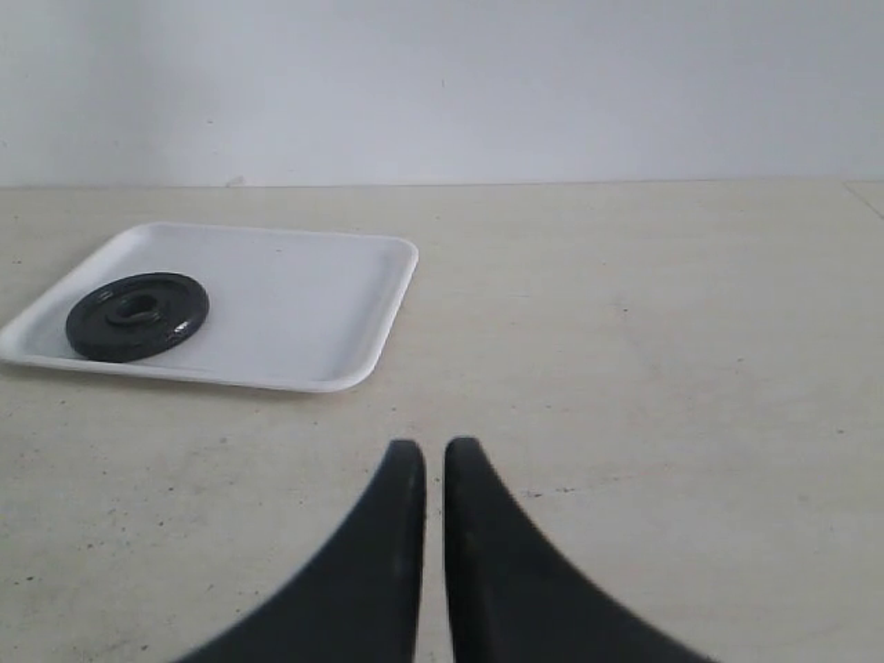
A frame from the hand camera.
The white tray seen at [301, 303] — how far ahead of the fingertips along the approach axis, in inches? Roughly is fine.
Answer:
15 in
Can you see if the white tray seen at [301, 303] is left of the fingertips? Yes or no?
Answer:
yes
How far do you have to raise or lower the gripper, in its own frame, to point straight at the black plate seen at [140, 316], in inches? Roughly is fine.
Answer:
down: 4 in
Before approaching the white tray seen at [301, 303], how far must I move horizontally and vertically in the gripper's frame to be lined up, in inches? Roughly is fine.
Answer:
left: 4 in; down: 4 in
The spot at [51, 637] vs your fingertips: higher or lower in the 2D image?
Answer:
lower
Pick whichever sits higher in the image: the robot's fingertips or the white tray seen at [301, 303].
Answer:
the white tray seen at [301, 303]
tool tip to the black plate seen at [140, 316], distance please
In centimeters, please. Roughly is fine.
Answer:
40 cm
